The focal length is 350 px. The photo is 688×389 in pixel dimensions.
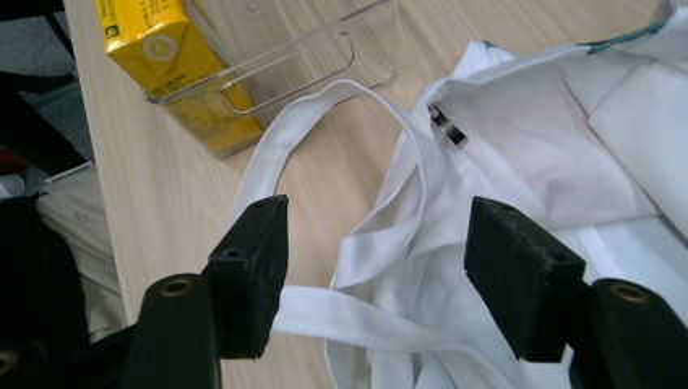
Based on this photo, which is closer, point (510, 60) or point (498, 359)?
point (498, 359)

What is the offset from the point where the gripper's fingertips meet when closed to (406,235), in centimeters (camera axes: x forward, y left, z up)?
(5.9, -2.2, -1.1)

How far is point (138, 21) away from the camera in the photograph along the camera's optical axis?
15.8 centimetres

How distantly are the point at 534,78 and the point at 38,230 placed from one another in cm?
45.5

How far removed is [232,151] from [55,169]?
439 mm

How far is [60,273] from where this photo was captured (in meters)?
0.32

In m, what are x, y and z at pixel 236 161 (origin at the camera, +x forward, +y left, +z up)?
(0.256, 0.078, 0.025)

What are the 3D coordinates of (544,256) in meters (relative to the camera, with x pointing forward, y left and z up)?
(0.068, -0.039, -0.012)

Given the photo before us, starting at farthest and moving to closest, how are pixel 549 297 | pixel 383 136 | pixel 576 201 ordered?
pixel 383 136 > pixel 576 201 > pixel 549 297

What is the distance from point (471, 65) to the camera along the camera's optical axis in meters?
0.22

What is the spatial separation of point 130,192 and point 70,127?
3.765 feet

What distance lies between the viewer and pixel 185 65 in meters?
0.18

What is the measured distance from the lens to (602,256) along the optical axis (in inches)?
8.21

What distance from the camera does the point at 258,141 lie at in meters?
0.26

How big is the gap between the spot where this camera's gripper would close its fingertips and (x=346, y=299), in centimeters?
7.3

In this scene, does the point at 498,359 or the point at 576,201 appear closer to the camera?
the point at 498,359

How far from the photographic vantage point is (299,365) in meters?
0.21

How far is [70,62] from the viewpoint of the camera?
1.19m

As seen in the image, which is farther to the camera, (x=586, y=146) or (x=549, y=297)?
(x=586, y=146)

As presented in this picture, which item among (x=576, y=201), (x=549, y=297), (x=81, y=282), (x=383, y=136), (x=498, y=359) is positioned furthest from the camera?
(x=81, y=282)

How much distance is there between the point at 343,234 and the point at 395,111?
88 millimetres

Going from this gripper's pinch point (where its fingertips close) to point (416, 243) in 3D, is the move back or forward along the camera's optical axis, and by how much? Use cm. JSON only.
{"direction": "forward", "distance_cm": 7.7}

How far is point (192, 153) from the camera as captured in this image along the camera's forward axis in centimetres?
26.3

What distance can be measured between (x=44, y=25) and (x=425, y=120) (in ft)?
5.40

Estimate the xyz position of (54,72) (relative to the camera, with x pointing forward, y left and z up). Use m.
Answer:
(1.184, 0.977, 0.419)

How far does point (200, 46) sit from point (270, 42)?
0.13 metres

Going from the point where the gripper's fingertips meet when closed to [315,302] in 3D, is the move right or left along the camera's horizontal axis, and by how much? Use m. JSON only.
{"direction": "left", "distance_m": 0.022}
